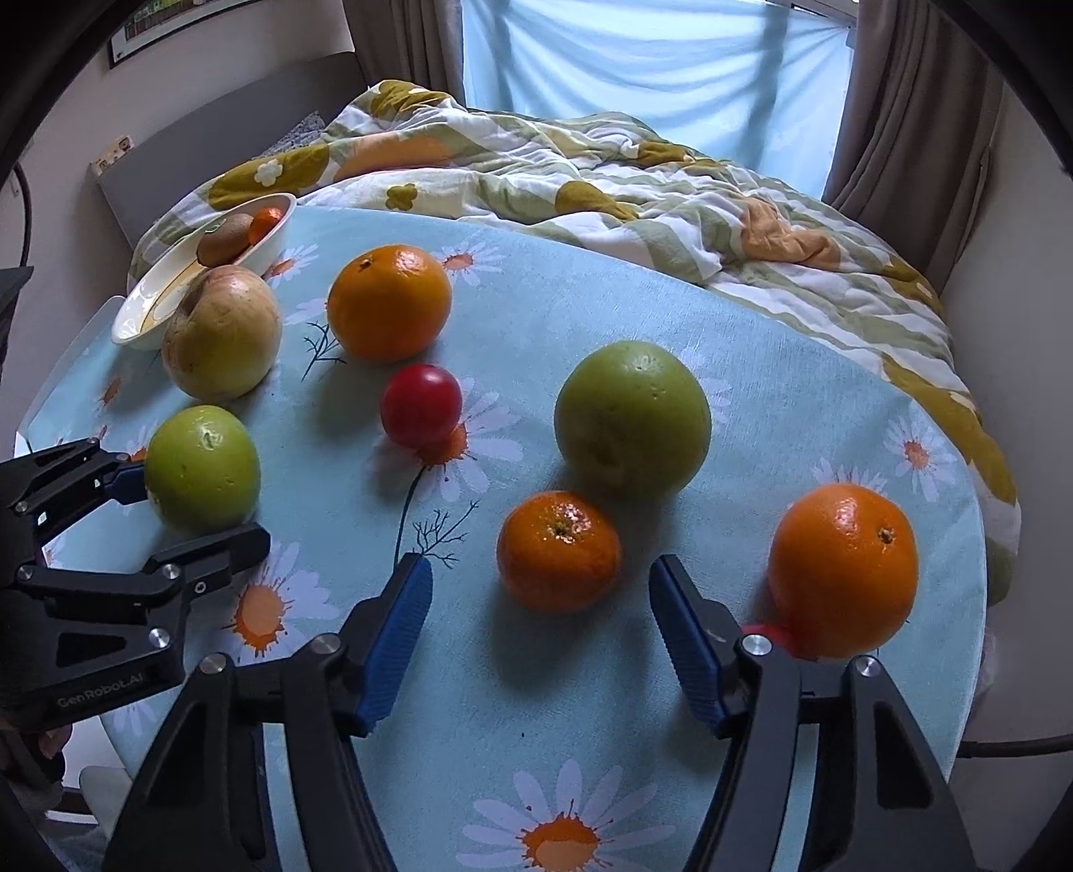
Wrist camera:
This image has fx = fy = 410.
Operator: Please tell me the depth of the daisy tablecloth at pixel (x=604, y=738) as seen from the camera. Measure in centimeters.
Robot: 10.3 centimeters, roughly.
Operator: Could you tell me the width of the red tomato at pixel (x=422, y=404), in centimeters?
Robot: The red tomato at pixel (x=422, y=404): about 3.2 centimeters.
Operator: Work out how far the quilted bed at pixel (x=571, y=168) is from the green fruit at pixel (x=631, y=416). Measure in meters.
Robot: approx 0.722 meters
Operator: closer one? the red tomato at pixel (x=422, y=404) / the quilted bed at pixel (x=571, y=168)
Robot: Pretty sure it's the red tomato.
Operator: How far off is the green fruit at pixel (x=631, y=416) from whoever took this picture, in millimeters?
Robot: Somewhere near 114 millimeters.
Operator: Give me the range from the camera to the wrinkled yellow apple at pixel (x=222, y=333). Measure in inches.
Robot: Looks like 5.4 inches.
